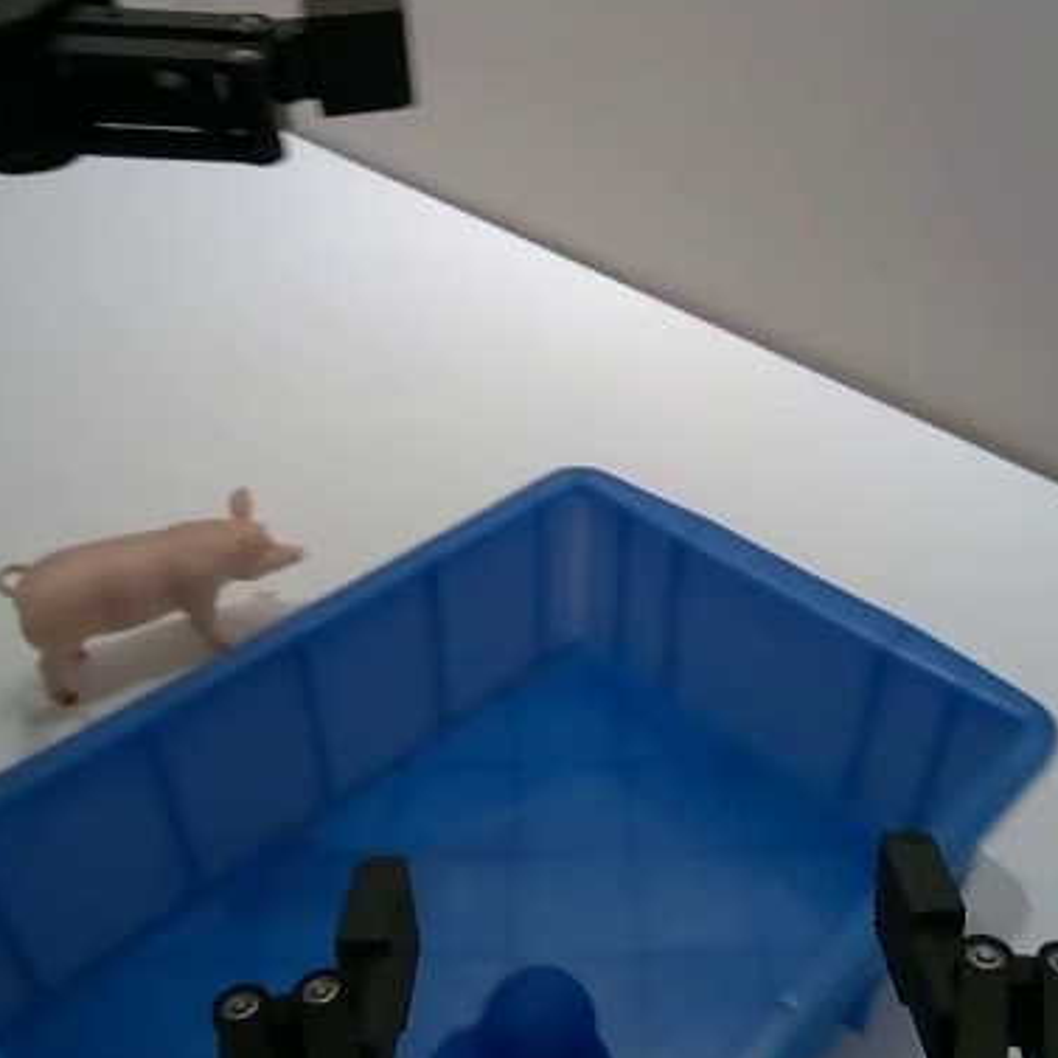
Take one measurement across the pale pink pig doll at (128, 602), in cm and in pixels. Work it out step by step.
Real size ≈ 9.0 cm
Edges: (26, 641), (286, 543)
Apparent size = √((286 − 26)² + (641 − 543)²) = 278 px
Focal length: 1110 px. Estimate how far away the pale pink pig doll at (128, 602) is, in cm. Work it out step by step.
Distance from the camera = focal length × real size ÷ apparent size = 1110 × 9.0 ÷ 278 = 35.9 cm
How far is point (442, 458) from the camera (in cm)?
50.3
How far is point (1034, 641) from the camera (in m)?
0.425
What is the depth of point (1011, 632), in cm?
42.8
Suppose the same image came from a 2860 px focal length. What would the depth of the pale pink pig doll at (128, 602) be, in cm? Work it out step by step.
Distance from the camera = focal length × real size ÷ apparent size = 2860 × 9.0 ÷ 278 = 92.6 cm
